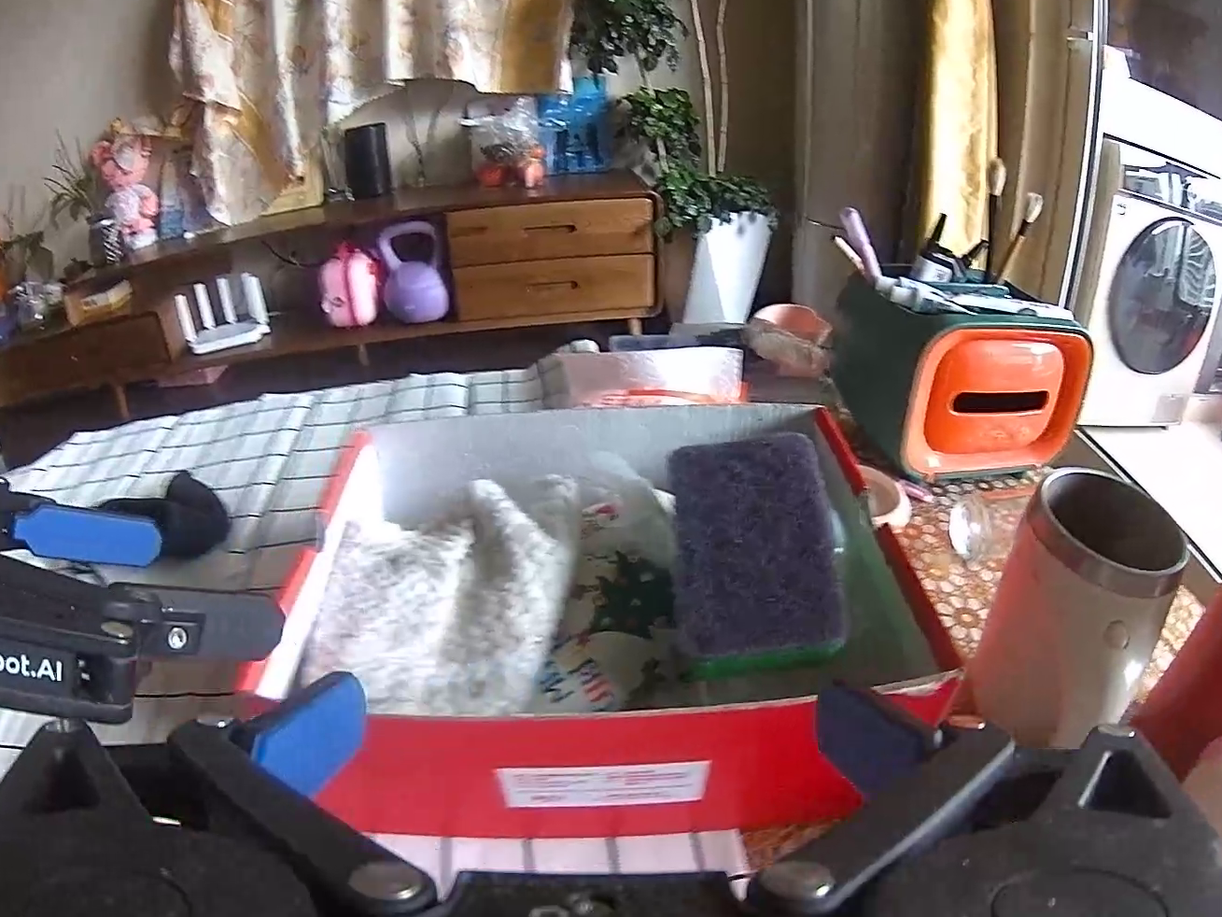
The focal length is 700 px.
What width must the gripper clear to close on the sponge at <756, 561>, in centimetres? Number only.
6.7
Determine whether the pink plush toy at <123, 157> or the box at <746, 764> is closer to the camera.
box
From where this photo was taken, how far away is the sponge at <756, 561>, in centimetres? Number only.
28.3
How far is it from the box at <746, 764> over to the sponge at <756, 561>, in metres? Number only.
0.083
